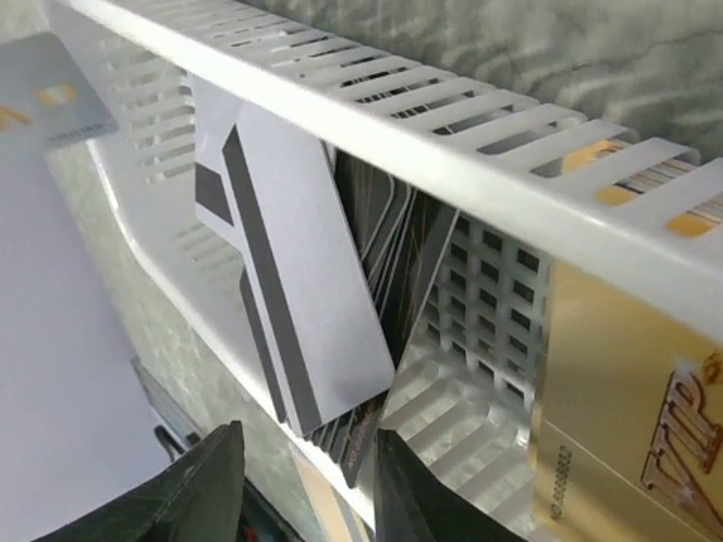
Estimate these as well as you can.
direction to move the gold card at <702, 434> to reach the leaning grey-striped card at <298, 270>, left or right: left
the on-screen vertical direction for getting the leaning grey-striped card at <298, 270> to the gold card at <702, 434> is down
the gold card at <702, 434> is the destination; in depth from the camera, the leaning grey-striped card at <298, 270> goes closer
